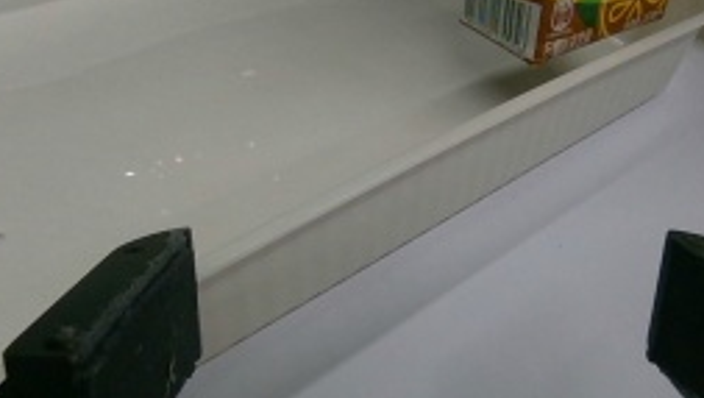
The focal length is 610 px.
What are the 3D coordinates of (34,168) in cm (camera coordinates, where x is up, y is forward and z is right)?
(1.0, 19.7, -10.2)

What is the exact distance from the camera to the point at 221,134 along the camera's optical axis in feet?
0.704

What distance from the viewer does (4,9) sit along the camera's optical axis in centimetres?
25.6

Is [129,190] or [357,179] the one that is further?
[129,190]

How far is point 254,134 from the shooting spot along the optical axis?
215 mm

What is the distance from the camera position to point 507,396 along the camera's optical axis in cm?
15.3

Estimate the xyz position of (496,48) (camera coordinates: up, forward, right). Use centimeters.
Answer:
(6.5, 26.3, 6.3)

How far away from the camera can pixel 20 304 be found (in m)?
0.162

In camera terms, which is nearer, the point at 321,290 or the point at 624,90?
the point at 321,290

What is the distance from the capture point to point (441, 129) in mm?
224

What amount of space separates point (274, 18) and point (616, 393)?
20.1 centimetres

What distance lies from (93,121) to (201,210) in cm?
5.8

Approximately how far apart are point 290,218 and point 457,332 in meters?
0.060

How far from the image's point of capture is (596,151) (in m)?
0.224

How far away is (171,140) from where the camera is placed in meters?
0.210

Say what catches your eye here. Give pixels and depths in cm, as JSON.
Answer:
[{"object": "tray", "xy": [65, 118], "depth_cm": 21.5}]

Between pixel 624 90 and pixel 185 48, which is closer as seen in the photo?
pixel 624 90

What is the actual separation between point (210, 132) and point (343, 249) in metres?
0.079
